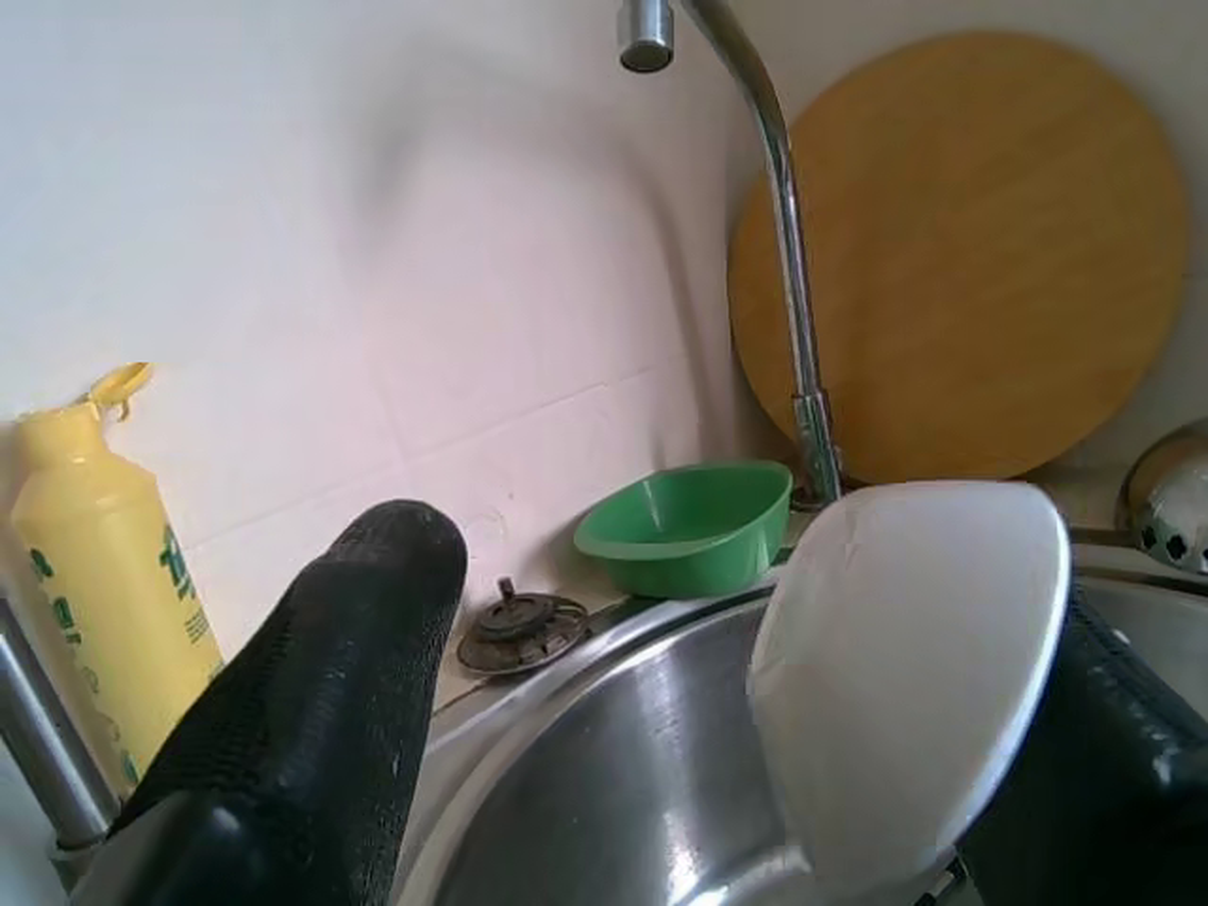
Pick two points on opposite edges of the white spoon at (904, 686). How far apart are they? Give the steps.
Physical size ≈ 2.7 cm
Opposite edges: (758, 642), (1027, 723)
Apparent size = √((1027 - 758)² + (723 - 642)²) = 281 px
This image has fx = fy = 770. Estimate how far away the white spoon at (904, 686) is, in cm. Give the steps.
Distance = focal length · physical size / apparent size = 770 · 2.7 / 281 = 7.4 cm
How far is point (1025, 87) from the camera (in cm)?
44.0
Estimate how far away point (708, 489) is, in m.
0.52
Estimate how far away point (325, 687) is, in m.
0.06
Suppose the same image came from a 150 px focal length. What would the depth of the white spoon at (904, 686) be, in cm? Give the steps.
Distance = focal length · physical size / apparent size = 150 · 2.7 / 281 = 1.4 cm
